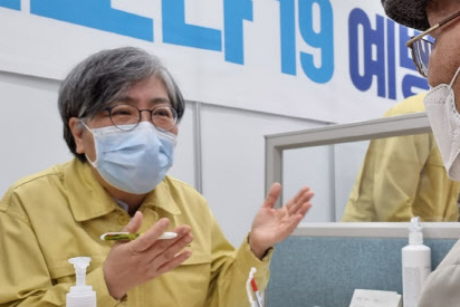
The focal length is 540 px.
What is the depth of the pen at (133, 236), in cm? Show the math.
Edge pixels: (99, 237), (177, 236)
Actual size across the line of sight ≈ 14.3 cm
Size in the image = √((177 − 99)² + (237 − 236)²) = 78 px
Distance = focal length × actual size / size in the image = 540 × 14.3 / 78 = 99.0 cm
